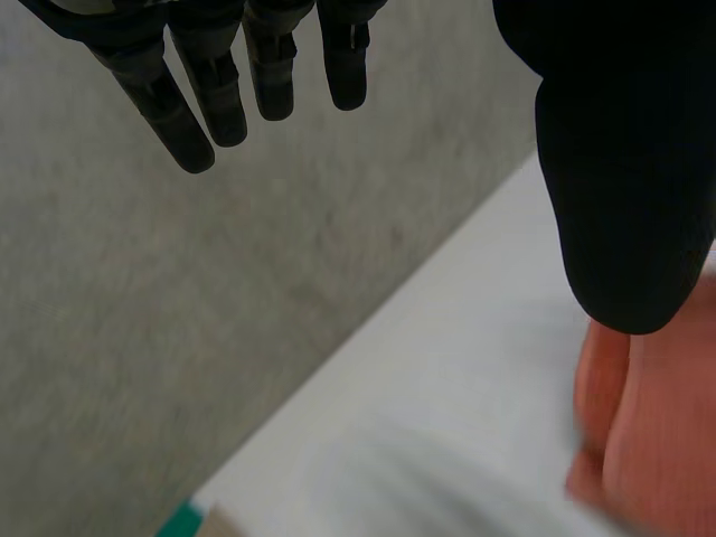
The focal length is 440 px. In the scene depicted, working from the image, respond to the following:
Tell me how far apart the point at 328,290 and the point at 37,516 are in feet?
1.503

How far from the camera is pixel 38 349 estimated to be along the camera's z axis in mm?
510

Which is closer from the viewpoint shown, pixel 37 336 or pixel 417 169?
pixel 37 336

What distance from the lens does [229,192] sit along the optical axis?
0.599 meters

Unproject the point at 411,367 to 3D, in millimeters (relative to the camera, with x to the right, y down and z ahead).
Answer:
(62, 113, 522)

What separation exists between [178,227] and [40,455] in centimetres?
31.8

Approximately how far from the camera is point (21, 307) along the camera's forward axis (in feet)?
1.635

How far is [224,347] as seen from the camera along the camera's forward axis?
61.1 cm

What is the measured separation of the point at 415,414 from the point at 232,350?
0.954ft

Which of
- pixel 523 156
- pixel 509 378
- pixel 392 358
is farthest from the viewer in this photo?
pixel 523 156

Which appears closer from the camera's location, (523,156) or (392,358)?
(392,358)

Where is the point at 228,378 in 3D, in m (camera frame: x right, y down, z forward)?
(-0.184, 0.150, 0.618)

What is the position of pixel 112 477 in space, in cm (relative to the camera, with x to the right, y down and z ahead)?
(-31.6, 26.3, 55.7)

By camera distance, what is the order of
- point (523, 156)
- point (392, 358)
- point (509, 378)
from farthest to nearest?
1. point (523, 156)
2. point (392, 358)
3. point (509, 378)

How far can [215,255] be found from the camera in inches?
23.43

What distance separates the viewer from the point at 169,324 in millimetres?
575

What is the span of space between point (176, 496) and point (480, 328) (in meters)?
0.466

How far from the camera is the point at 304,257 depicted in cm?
66.0

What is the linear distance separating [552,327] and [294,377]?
38.1 centimetres

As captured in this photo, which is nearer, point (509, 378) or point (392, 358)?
point (509, 378)

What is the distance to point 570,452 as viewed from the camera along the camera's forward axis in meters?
0.339

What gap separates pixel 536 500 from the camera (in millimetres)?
320

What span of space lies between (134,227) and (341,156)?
0.310 meters
